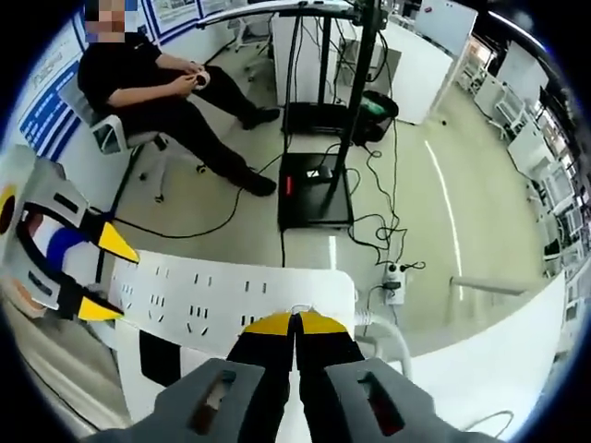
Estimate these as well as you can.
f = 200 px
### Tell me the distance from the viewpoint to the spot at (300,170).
40.2 in

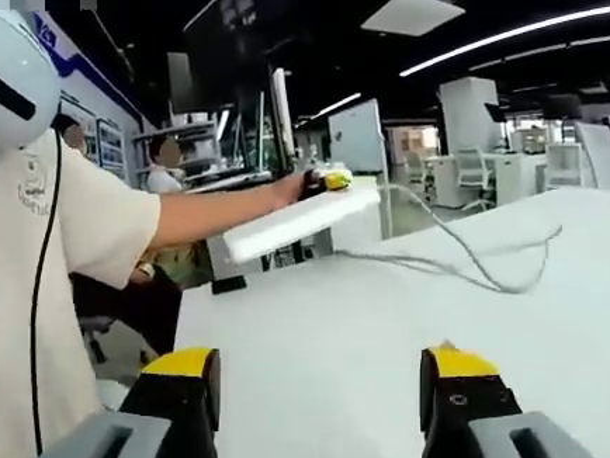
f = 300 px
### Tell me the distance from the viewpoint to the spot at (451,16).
96.5 in

